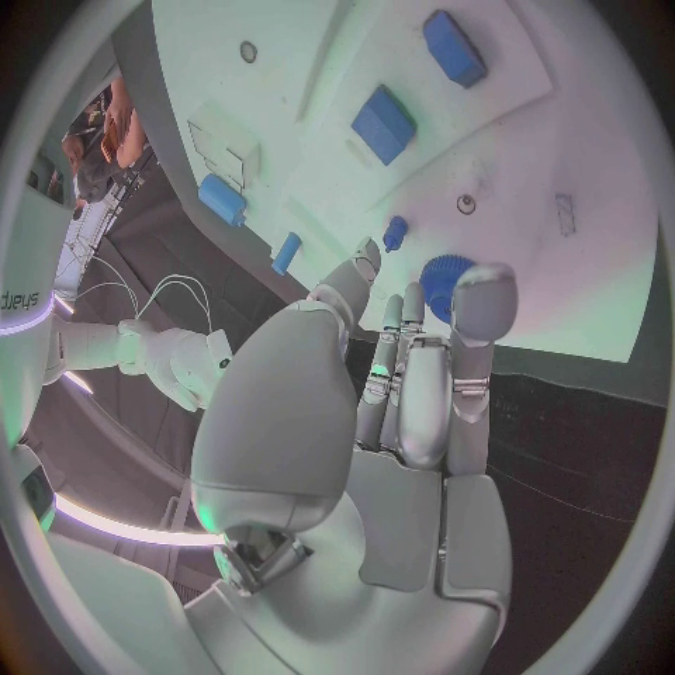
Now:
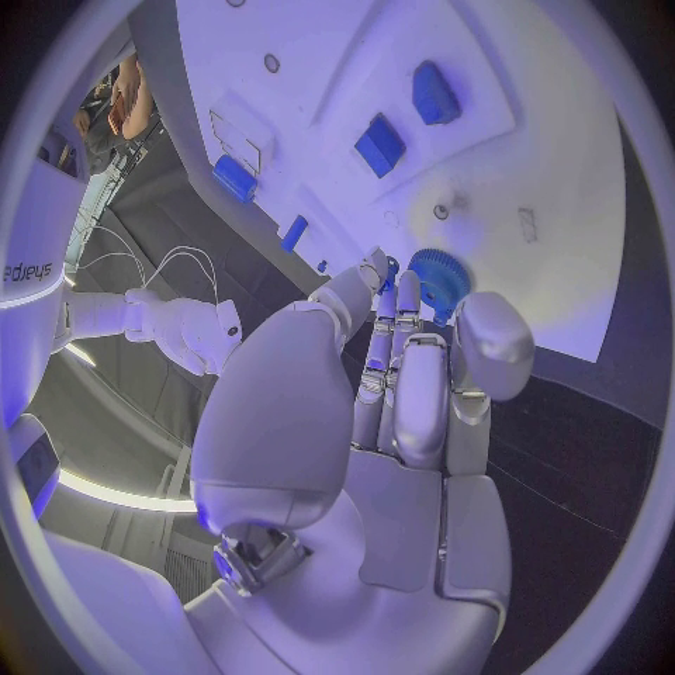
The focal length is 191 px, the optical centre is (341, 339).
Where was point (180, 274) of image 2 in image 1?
[178, 304]
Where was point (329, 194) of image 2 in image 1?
[323, 203]
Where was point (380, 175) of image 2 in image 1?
[386, 161]
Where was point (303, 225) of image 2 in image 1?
[296, 243]
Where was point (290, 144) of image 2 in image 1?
[276, 149]
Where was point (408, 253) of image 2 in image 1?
[419, 264]
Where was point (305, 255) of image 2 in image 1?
[300, 276]
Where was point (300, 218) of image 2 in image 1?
[292, 236]
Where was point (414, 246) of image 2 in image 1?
[426, 255]
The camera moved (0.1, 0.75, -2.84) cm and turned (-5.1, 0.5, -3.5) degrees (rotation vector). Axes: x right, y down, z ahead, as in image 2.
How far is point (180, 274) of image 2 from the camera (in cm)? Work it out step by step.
Same point in image 1: (178, 304)
Lens distortion: too large to triangulate
Depth by eye ~ 93.1 cm
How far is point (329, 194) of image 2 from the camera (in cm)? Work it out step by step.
Same point in image 1: (323, 203)
Lens distortion: too large to triangulate
Depth by eye ~ 16.6 cm
